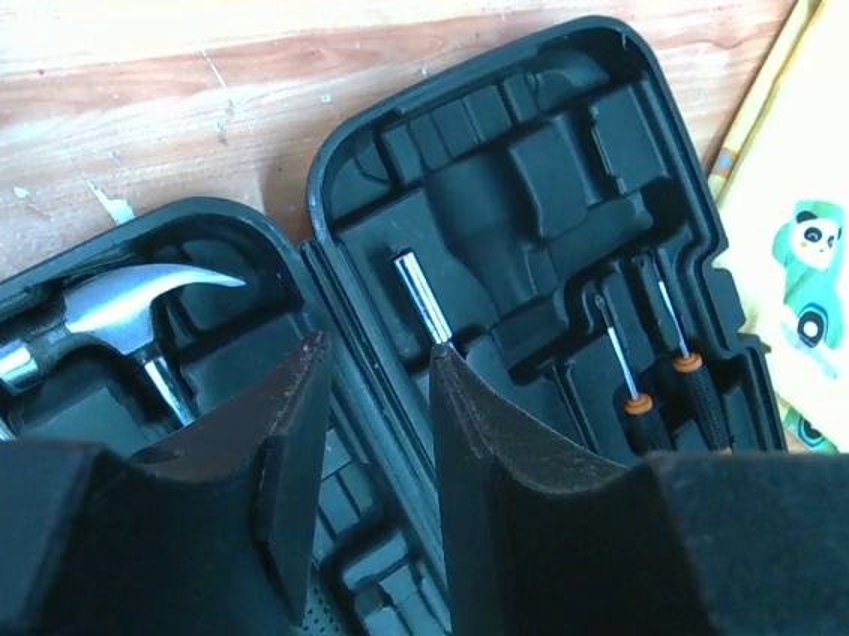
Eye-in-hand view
Input: Packing a shelf left to right in the order shown in the photo, does the hammer at column 104, row 312 go in before or after the screwdriver at column 647, row 426?
Output: Before
Input: If a robot sorting these two by position mixed up its rule and ordered them right-to-left instead of left-to-right, which comes first, the screwdriver at column 647, row 426 or the hammer at column 104, row 312?
Output: The screwdriver
Input: Which of the screwdriver at column 647, row 426 or the hammer at column 104, row 312 has the larger y coordinate if y increases upward in the image?
Output: The hammer
Input: A scanner reads this picture one horizontal line at a time, beginning with the bottom line. Which of the screwdriver at column 647, row 426 or the hammer at column 104, row 312 does it reach first?
Output: The screwdriver
